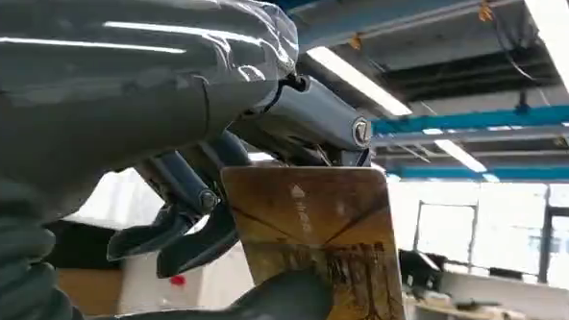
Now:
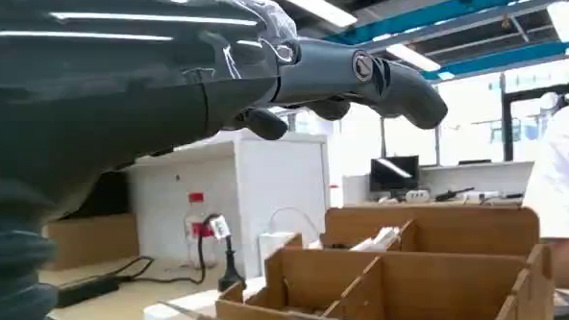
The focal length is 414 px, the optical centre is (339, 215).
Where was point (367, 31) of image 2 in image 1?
[421, 123]
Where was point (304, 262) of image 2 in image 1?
out of view
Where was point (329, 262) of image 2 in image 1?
out of view
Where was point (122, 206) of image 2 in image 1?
[113, 263]
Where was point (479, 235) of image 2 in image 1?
out of view
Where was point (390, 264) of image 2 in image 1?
out of view
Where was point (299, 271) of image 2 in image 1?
out of view
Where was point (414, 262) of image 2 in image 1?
out of view
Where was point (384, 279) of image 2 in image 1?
out of view
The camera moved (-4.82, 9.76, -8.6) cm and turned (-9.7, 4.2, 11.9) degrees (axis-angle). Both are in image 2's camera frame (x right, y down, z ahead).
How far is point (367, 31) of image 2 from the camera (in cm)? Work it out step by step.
Same point in image 1: (421, 123)
Lens distortion: small
Without the rotation = (421, 123) rotated by (9.7, -4.2, -11.9) degrees = (365, 35)
Shift in y = 35 - 31 = 4 px, too small to triangulate
Depth ≈ 463.9 cm
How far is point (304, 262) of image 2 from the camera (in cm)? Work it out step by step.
Same point in image 1: out of view, so can't triangulate
Depth ≈ 34.4 cm
